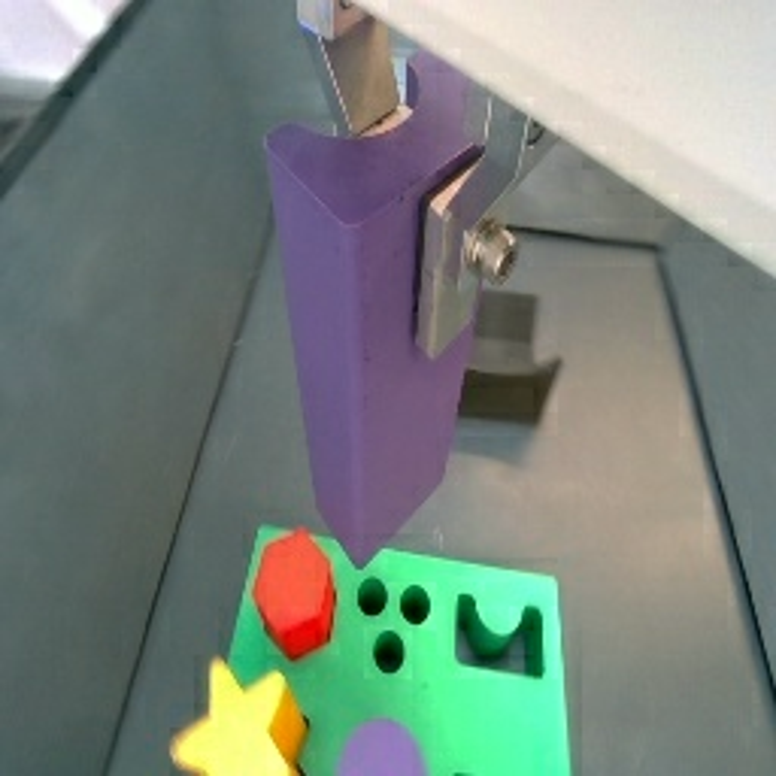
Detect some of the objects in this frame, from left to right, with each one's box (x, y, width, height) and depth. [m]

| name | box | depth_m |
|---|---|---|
| yellow star block | [170, 658, 136, 118] | 0.218 |
| green shape sorter board | [230, 527, 340, 249] | 0.370 |
| red hexagonal block | [252, 530, 84, 131] | 0.295 |

